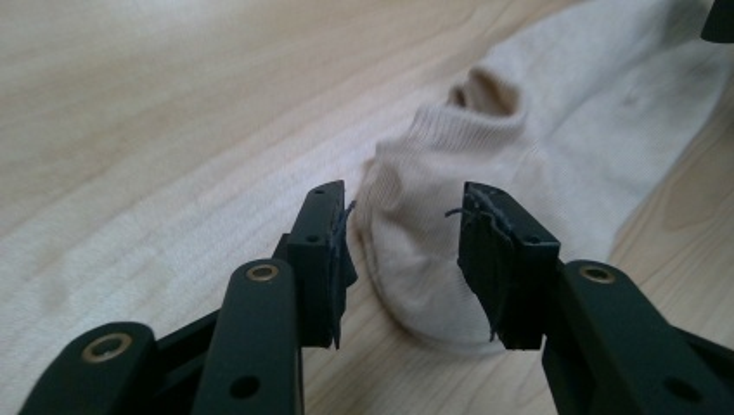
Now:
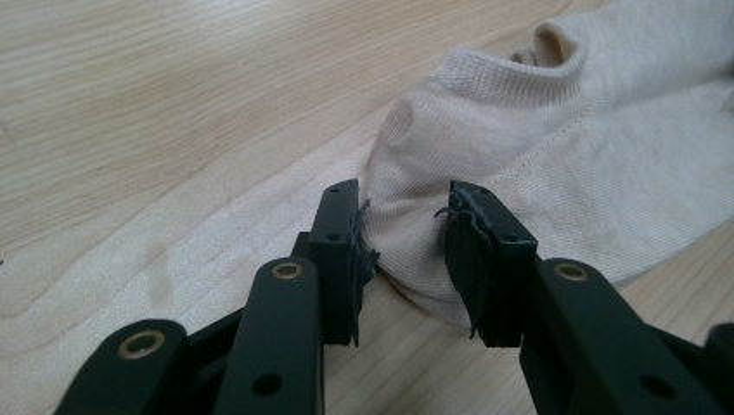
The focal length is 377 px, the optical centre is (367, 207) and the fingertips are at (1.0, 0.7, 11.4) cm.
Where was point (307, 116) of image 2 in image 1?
[215, 119]
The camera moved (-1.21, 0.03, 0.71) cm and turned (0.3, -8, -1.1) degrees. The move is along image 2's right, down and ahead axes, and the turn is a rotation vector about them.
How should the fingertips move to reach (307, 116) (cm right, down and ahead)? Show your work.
Same point in image 1: (215, 119)
Lens distortion: small
Corrected for the turn = (215, 119) rotated by (-0.3, 8, 1.1) degrees = (275, 123)
Parallax in x = 275 − 307 = -32 px
Pixels from centre = 275 − 367 = -92 px
Depth = (focal length × move right − pixels from centre × move ahead) / parallax = (377 × (-1.21) − (-92) × 0.71) / (-32) = (-456.17 − (-65.32)) / (-32) = -390.85 / (-32) = 12.2 cm
Right of the camera = (x − centre x) × depth / focal length = (307 − 367) × 12.2 / 377 = -1.9 cm
Down from the camera = (y − centre y) × depth / focal length = (116 − 207) × 12.2 / 377 = -2.9 cm
From the fingertips = (right, down, depth) − fingertips = (-1.9, -2.9, 12.2) − (1.0, 0.7, 11.4) = (-2.9, -3.6, 0.8) cm
Between the fingers? no
